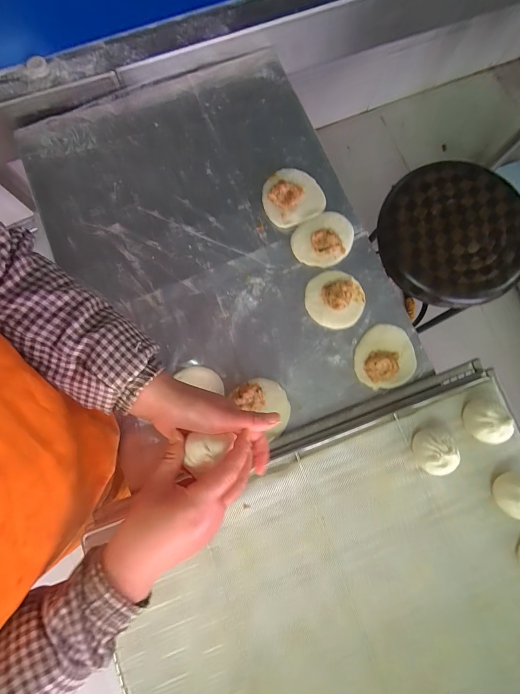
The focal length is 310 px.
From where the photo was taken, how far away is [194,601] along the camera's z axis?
394 millimetres

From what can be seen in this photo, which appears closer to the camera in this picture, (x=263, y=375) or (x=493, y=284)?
(x=263, y=375)

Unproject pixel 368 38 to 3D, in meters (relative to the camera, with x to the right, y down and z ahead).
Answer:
(0.288, -0.820, 0.835)

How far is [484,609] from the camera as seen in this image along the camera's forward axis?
401mm

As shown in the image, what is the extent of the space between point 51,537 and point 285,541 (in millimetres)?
275

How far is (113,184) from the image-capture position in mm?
546

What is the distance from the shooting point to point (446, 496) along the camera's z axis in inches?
16.44

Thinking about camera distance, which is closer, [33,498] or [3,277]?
[33,498]

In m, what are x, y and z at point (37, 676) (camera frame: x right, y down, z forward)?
(-0.161, 0.237, 0.227)

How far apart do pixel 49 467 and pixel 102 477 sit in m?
0.125

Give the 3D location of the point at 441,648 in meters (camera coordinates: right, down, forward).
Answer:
(0.224, 0.373, 0.389)

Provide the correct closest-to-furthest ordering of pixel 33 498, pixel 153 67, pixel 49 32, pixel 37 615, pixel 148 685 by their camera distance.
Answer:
pixel 33 498, pixel 37 615, pixel 148 685, pixel 153 67, pixel 49 32

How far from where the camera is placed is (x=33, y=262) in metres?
0.272

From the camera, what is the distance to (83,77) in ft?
1.716

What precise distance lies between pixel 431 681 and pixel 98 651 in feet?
1.306

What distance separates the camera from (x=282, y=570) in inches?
16.04

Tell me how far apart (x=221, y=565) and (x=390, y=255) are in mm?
643

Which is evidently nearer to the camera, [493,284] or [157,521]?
[157,521]

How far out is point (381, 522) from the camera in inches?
16.30

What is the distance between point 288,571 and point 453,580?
21.4 centimetres

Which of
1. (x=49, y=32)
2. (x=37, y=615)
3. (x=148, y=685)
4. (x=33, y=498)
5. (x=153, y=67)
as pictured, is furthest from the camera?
(x=49, y=32)

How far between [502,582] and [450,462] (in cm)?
17.8

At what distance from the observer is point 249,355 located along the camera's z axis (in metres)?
0.488
